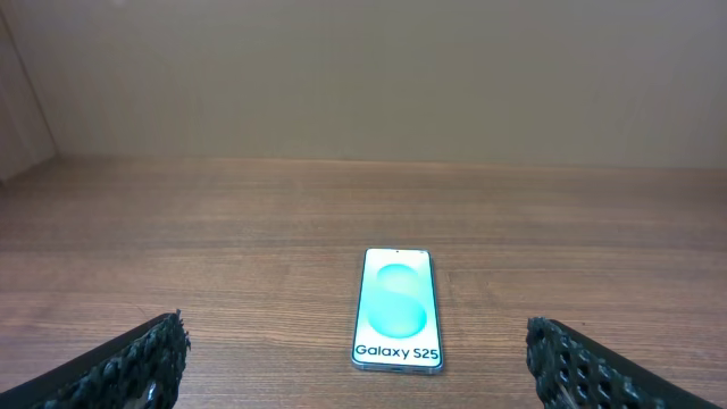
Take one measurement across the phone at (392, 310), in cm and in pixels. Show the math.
True size ≈ 6.9 cm
Edges: (357, 309), (437, 312)
Size in pixels = √((437 - 357)² + (312 - 309)²) = 80 px
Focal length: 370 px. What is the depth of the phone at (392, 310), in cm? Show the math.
Depth = focal length × true size / size in pixels = 370 × 6.9 / 80 = 31.9 cm
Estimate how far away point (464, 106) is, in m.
0.575
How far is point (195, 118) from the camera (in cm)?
60.2
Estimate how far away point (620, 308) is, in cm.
33.8
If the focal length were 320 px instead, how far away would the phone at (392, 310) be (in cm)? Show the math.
Depth = focal length × true size / size in pixels = 320 × 6.9 / 80 = 27.6 cm
